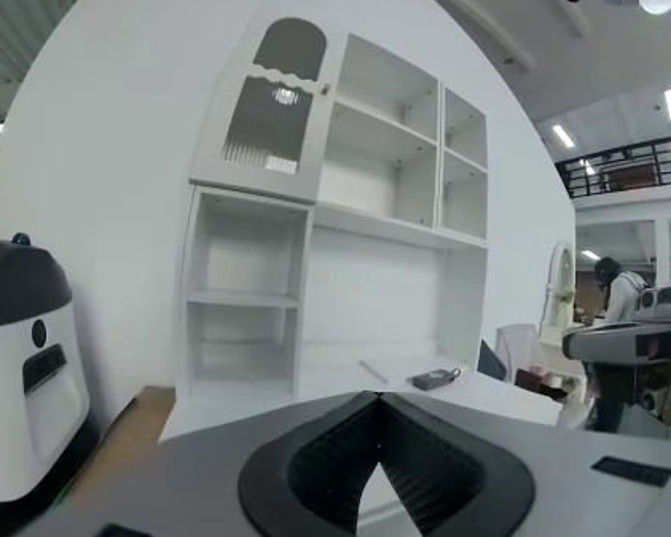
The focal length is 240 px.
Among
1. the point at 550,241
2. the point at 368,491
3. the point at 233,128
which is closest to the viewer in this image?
the point at 368,491

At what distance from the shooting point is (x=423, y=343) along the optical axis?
3.334 feet

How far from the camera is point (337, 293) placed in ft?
2.94

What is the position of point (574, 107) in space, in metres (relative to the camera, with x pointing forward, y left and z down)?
(2.809, -4.616, -3.341)

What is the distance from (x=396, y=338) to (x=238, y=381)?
63.8 centimetres

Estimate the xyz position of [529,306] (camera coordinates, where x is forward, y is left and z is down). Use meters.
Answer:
(1.370, -1.383, 0.281)

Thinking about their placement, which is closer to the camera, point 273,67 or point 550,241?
point 273,67

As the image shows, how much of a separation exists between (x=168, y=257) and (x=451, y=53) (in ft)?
6.09

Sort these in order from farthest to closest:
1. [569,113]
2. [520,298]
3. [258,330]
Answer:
[569,113] > [520,298] > [258,330]

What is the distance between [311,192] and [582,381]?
1960 mm

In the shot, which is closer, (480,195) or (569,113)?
(480,195)

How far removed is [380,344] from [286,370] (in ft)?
1.36

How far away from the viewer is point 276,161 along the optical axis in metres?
0.56

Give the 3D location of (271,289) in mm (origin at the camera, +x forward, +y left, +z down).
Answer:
(817, 217, 70)

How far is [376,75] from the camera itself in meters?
0.80

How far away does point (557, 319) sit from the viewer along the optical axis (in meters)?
1.44

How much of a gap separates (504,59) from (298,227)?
5824 millimetres

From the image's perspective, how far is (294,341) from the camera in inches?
24.21

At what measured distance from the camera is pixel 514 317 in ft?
4.22

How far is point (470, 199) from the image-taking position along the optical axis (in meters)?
0.92

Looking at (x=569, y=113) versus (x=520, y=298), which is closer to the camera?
(x=520, y=298)

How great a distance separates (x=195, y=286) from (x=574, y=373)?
6.878ft

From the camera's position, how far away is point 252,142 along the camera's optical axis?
54.1 cm
